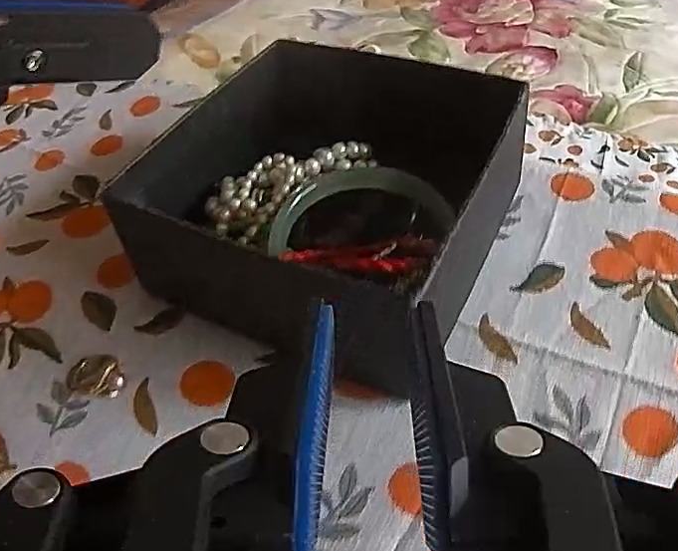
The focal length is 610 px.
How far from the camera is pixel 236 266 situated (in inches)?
7.77

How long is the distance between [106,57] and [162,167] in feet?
0.337

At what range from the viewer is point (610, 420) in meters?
0.193

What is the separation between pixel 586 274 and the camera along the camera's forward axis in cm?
23.7

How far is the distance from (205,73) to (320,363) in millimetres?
839

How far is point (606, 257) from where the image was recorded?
242 millimetres

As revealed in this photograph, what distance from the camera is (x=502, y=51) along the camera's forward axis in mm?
909

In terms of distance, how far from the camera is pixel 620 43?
0.899 m

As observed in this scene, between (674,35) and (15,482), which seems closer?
(15,482)

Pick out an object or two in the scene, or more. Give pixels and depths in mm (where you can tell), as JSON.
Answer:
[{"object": "green bangle", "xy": [362, 195]}, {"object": "pearl strand", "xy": [273, 176]}, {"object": "floral quilt", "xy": [572, 36], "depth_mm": 925}, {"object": "black box", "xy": [478, 136]}]

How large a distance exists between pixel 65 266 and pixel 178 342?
0.262 feet

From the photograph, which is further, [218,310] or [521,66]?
[521,66]

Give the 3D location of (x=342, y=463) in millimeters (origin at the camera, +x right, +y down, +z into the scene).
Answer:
(1, 63, 197)

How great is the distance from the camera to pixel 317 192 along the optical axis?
238 mm

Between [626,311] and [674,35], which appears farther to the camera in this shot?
[674,35]

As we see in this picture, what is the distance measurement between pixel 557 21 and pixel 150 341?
0.972m

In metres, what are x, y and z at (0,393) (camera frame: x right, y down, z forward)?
(-0.139, 0.054, 0.224)

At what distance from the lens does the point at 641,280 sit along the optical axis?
231mm
